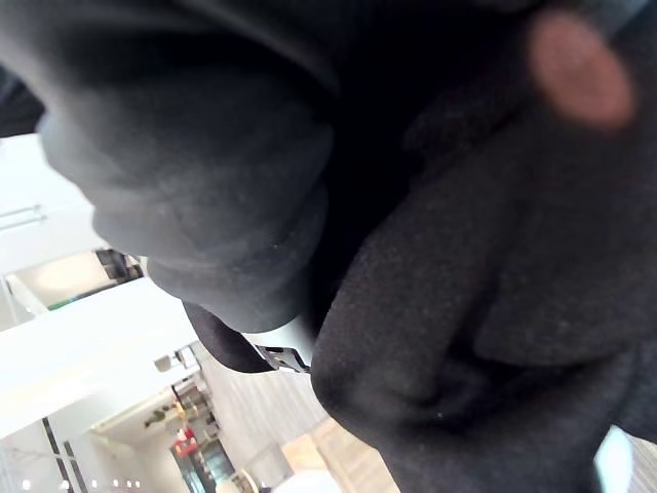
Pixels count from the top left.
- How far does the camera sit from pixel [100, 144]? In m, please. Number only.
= 0.048
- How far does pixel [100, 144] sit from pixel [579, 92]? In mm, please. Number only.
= 83
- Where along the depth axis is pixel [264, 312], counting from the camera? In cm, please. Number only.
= 7.2
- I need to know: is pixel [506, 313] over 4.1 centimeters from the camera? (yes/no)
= Yes.
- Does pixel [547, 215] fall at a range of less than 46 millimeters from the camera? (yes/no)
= No.
